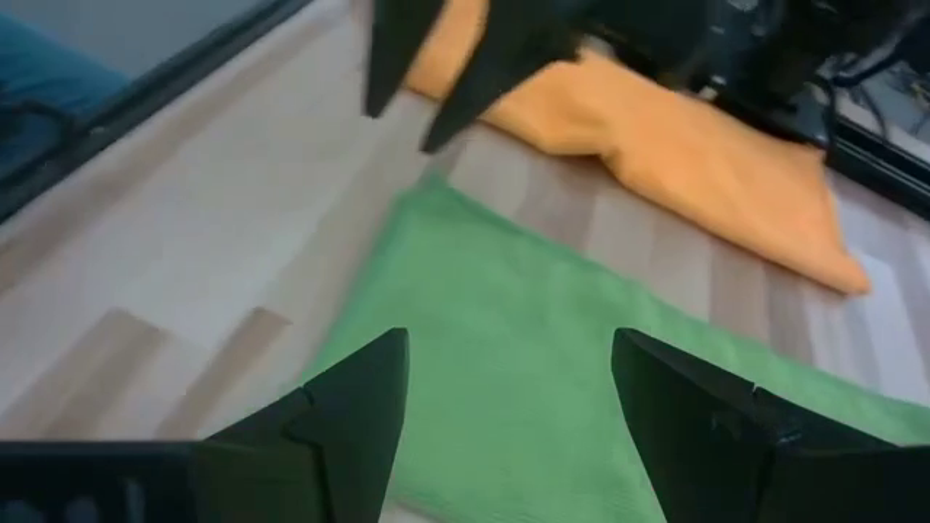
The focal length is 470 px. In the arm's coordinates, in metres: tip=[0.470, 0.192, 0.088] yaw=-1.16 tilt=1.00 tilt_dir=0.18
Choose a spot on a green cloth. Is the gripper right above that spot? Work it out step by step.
Green cloth: pixel (507, 362)
Going straight down, the gripper lands at: (409, 441)
Error right in the image ≈ 0.045 m
Error up in the image ≈ 0.040 m
Image right, in the arm's axes = (cos(yaw), sin(yaw)) = (cos(-1.16), sin(-1.16)) = (0.399, -0.917)
Image up, in the arm's axes = (-sin(yaw), cos(yaw)) = (0.917, 0.399)
Move = error right × image right + error up × image up = 0.045 × (0.399, -0.917) + 0.040 × (0.917, 0.399) = (0.055, -0.025) m
New position = tip + move = (0.470, 0.192) + (0.055, -0.025) = (0.525, 0.167) m
Distance to move = √(0.055² + (-0.025)²) = 0.060 m
Lined up (within 0.02 m)? 0.060 ≥ 0.02, so no
